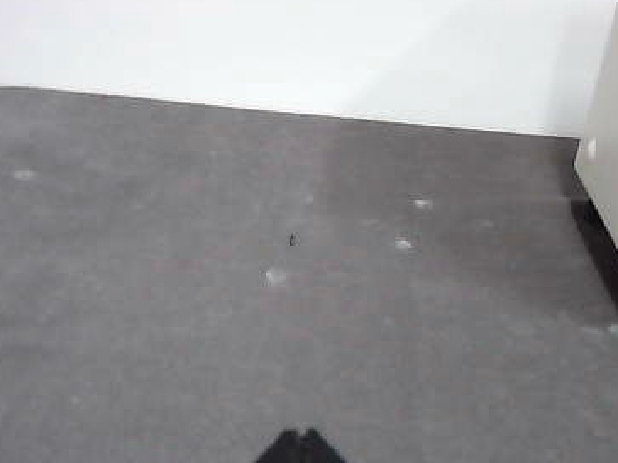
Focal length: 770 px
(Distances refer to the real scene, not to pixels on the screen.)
The estimated distance from the spot at pixel (127, 216) to the spot at pixel (21, 256) is 8.5 centimeters.
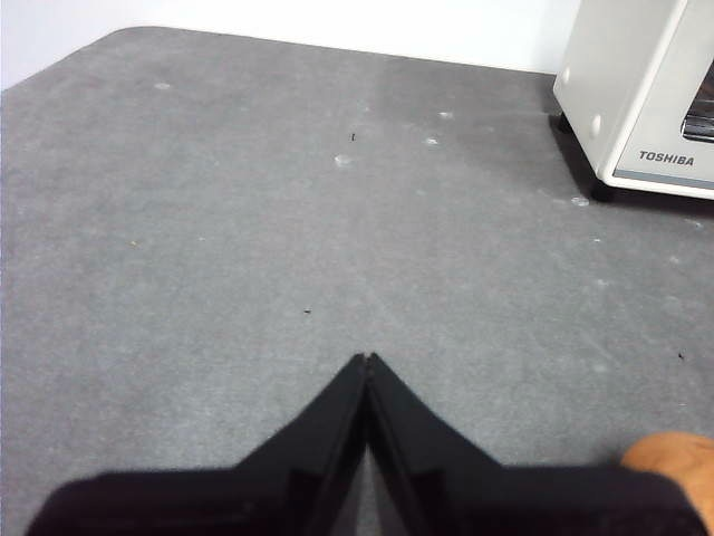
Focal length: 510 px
The estimated distance from the spot at pixel (562, 41) to the spot at pixel (350, 343) is 59.2 centimeters.
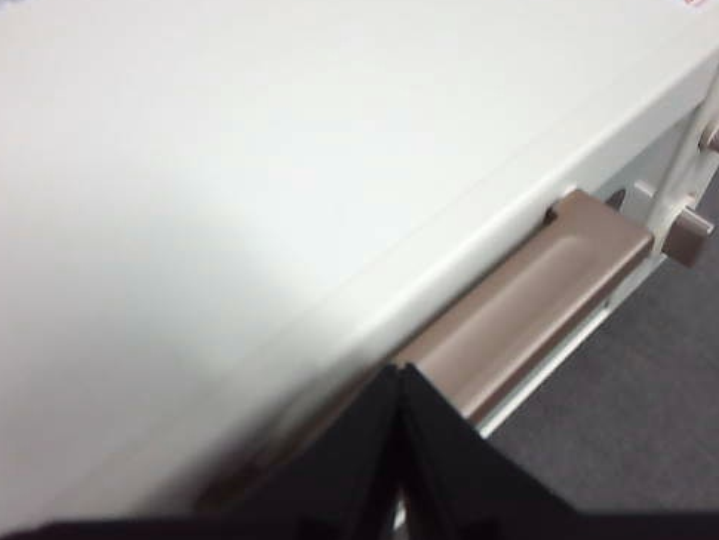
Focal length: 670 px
The estimated distance from the spot at pixel (681, 350) to the spot at pixel (137, 278) is 31.6 centimeters.
